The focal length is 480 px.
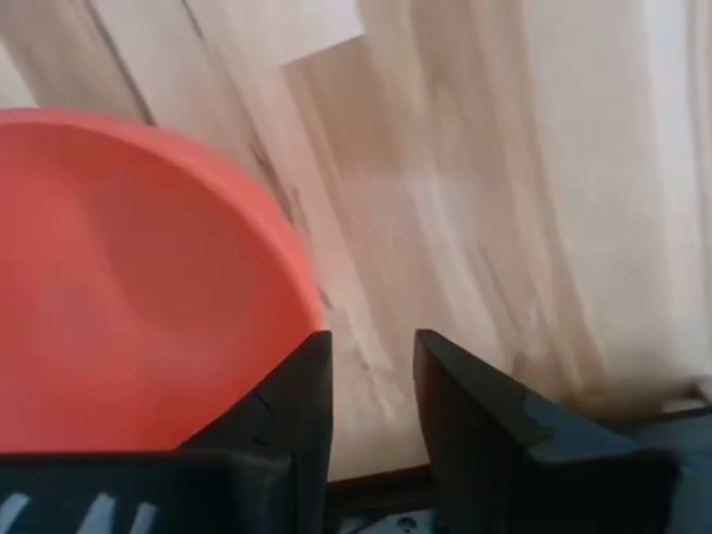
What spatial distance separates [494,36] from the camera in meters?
0.167

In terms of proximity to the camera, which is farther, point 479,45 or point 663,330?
point 663,330

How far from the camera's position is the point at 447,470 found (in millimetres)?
84

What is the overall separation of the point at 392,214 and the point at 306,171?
0.038 m

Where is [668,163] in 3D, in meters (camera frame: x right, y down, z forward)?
(0.114, -0.038, 0.181)

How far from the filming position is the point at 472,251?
200mm

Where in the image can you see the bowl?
[73, 282]

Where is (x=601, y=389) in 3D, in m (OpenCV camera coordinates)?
(0.111, 0.056, 0.223)

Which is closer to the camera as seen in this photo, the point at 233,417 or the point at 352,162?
the point at 233,417

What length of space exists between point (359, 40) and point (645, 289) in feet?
0.495

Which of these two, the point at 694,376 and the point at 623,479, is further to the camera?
the point at 694,376

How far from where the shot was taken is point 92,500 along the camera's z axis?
0.034 m

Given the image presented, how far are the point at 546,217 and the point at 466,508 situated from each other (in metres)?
0.142

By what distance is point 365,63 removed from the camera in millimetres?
172

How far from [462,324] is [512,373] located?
1.39 inches

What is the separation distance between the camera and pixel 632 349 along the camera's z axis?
0.214 meters

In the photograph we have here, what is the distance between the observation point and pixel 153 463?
0.034 m

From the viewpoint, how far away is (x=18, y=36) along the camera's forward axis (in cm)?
17.4
